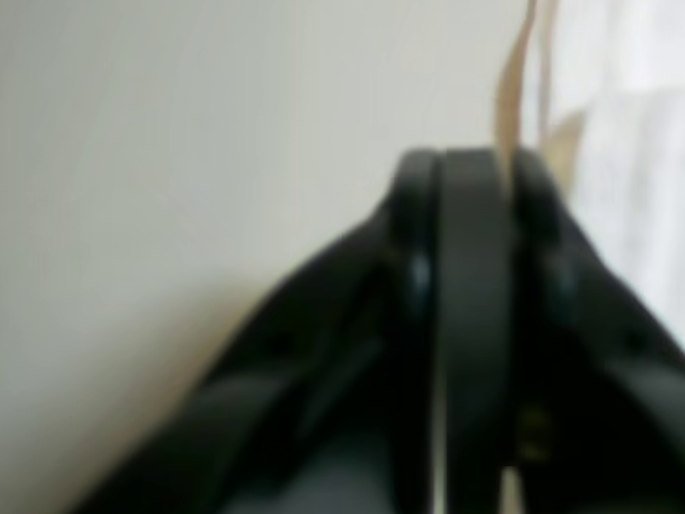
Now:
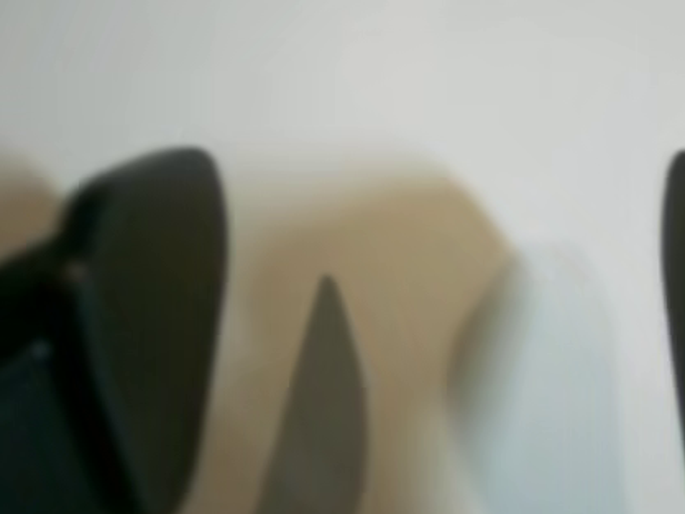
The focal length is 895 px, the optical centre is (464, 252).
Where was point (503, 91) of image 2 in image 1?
out of view
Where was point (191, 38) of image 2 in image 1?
out of view
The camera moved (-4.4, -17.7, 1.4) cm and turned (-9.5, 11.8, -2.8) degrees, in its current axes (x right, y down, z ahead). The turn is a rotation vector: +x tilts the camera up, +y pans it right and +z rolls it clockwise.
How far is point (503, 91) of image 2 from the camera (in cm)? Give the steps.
Same point in image 1: out of view, so can't triangulate
Depth ≈ 15.2 cm
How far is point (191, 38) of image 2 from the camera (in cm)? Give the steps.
Same point in image 1: out of view, so can't triangulate
Depth ≈ 16.3 cm
